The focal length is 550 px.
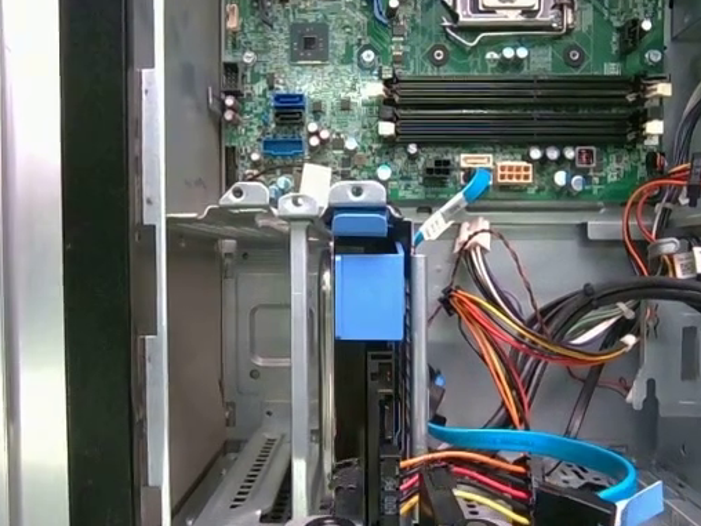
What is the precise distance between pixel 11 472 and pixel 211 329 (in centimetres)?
16.7

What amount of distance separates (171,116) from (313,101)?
0.095 meters

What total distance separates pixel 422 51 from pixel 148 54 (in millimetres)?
189

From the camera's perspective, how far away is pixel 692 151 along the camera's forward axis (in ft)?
1.032

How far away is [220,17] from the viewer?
0.310 metres

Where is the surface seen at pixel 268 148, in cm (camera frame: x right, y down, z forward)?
(-4.6, -6.4, 31.0)

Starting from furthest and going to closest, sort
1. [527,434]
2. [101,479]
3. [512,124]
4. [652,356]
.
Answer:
[512,124] → [652,356] → [527,434] → [101,479]

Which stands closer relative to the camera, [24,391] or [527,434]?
[527,434]

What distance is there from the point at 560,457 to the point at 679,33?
25.8 centimetres

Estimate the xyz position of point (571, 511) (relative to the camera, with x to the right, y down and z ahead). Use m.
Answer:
(0.049, 0.055, 0.117)

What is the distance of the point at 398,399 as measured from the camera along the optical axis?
0.174 meters

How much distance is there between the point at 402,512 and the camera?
0.166 meters

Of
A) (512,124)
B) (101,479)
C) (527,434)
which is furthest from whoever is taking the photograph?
(512,124)

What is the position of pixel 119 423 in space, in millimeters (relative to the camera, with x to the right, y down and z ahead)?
(-65, 45, 153)

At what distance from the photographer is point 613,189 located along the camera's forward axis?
307 millimetres

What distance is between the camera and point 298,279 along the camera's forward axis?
0.564 feet

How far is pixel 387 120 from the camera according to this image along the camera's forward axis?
29.4 centimetres

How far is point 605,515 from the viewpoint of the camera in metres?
0.114

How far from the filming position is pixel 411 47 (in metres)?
0.310

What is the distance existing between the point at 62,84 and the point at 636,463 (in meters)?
0.337

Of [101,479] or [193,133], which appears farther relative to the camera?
[193,133]

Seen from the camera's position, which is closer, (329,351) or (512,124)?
(329,351)

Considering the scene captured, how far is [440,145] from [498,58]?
0.059 m
